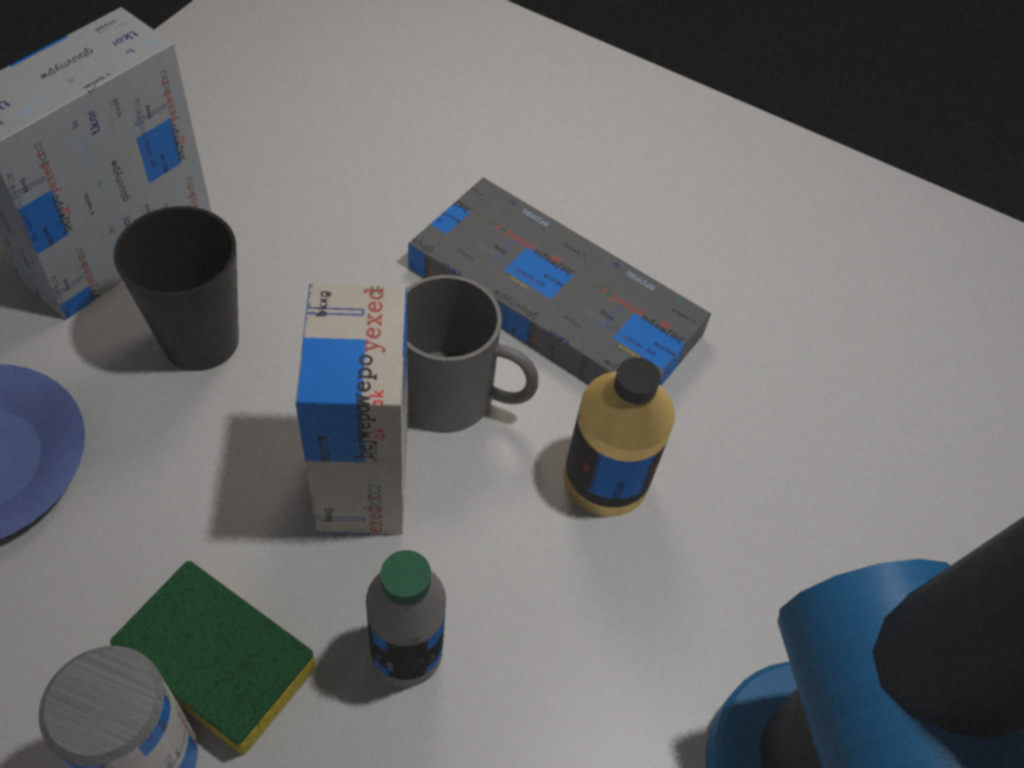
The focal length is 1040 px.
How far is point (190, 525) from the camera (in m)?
0.765
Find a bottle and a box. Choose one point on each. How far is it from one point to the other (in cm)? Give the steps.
Bottle: pixel (406, 619), depth ≈ 62.6 cm
Box: pixel (355, 406), depth ≈ 62.9 cm
Gap in the image plane ≈ 13.2 cm
Depth gap = 62.9 − 62.6 = 0.3 cm
Total distance = √(gap in the image plane² + depth gap²) = √(13.2² + 0.3²) = 13.2 cm
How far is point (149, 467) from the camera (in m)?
0.789
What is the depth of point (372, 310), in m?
0.668
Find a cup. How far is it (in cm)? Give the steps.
Position in the image: (179, 265)
Edges: (152, 211), (233, 353)
Size in pixels = √((233 − 152)² + (353 − 211)²) = 163 px
Actual size ≈ 12.8 cm
Depth = focal length × actual size ÷ size in pixels = 1040 × 12.8 ÷ 163 = 81.7 cm
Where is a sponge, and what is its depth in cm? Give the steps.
Position in the image: (218, 655)
Edges: (150, 599), (282, 707)
Size in pixels = √((282 − 150)² + (707 − 599)²) = 171 px
Actual size ≈ 11.7 cm
Depth = focal length × actual size ÷ size in pixels = 1040 × 11.7 ÷ 171 = 71.2 cm
